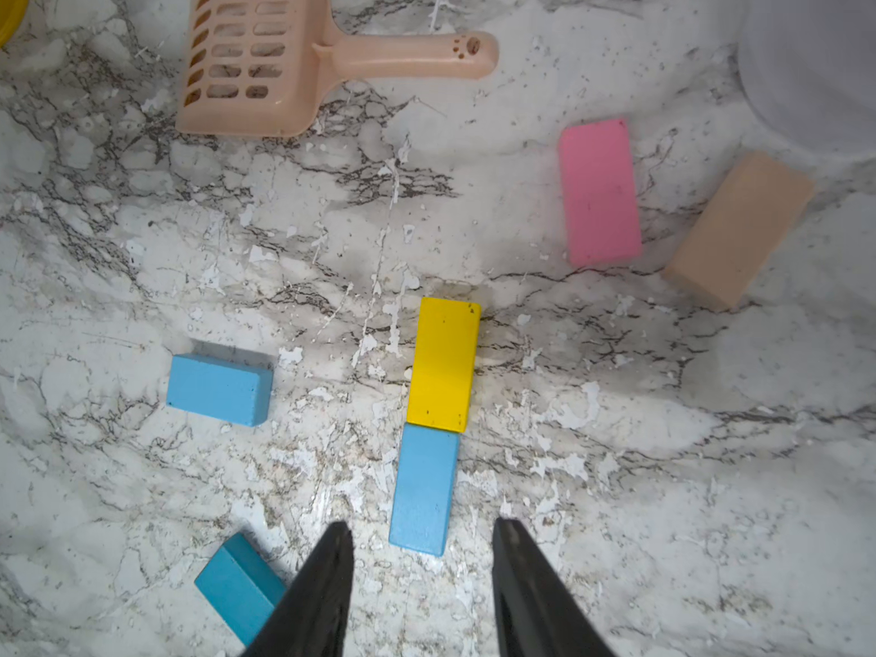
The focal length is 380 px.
Q1. With pixel x increasing to the right, is the image centre's x minus the tan block at <754, 209>'s x-coordinate positive or negative?
(A) negative (B) positive
A1. (A) negative

Q2. Rotating the picture 90 degrees counterclockwise, which would sit farther left, the pink block at <593, 145> or the yellow block at <447, 340>?
(A) the pink block (B) the yellow block
A2. (A) the pink block

Q3. Moving a pointer leftward across the image, is the tan block at <754, 209> reached after the light blue block at <221, 390>?
(A) yes (B) no
A3. (B) no

Q4. As the camera sees it, are both 'the gripper isn't left of the pink block at <593, 145>' and 'the pink block at <593, 145> isn't right of the gripper' true?
(A) yes (B) no
A4. (B) no

Q5. To help someone find the pink block at <593, 145>, should I tell them to look right of the yellow block at <447, 340> in the image?
(A) no (B) yes
A5. (B) yes

Q6. If the yellow block at <447, 340> is towed to the left on screen, is it being pulled toward the light blue block at <221, 390>?
(A) yes (B) no
A6. (A) yes

